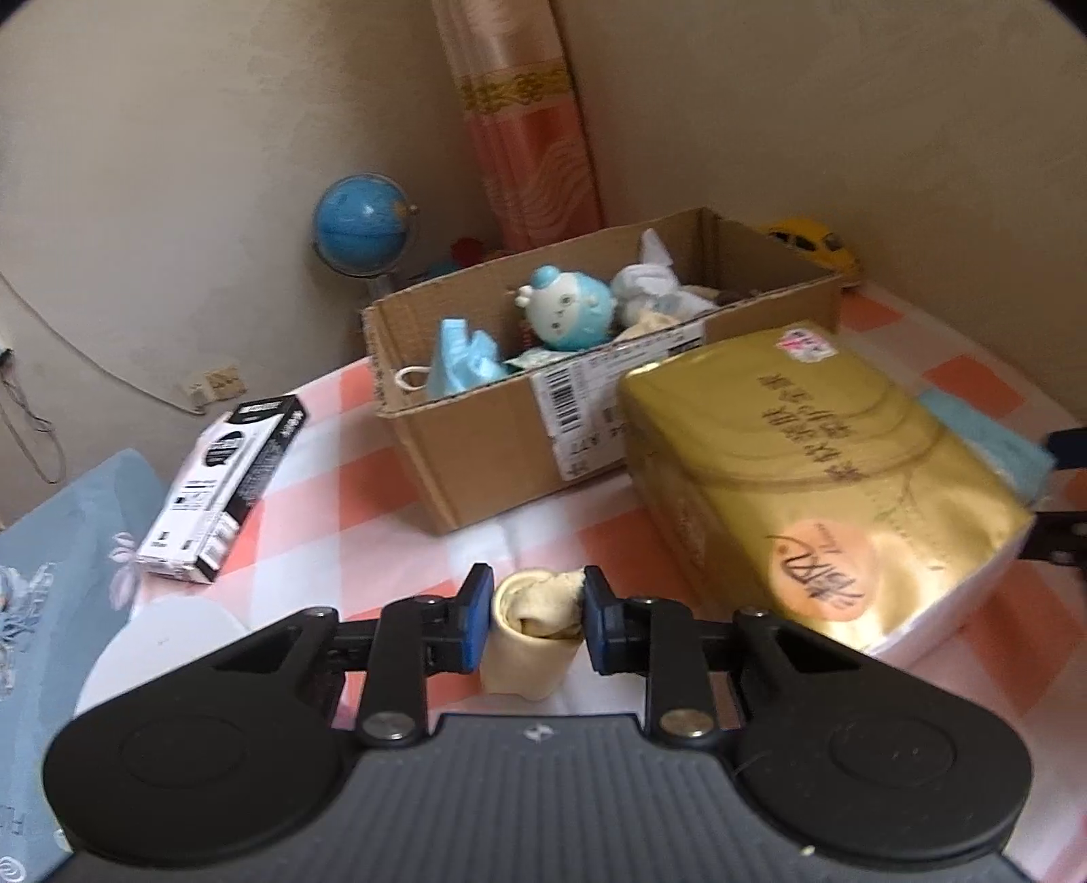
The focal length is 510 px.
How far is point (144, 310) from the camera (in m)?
0.909
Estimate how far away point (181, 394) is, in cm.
106.5
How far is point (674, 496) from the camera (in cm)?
16.4
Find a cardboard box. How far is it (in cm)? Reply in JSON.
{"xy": [476, 462], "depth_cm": 20.1}
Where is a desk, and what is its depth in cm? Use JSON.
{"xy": [353, 475], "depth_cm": 28.2}
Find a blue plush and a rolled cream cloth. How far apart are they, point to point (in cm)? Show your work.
Blue plush: pixel (568, 314), depth ≈ 27.1 cm
Rolled cream cloth: pixel (535, 634), depth ≈ 13.7 cm
Gap across the image ≈ 13.0 cm
Depth gap = 27.1 - 13.7 = 13.4 cm
Distance = √(gap across the image² + depth gap²) = √(13.0² + 13.4²) = 18.7 cm
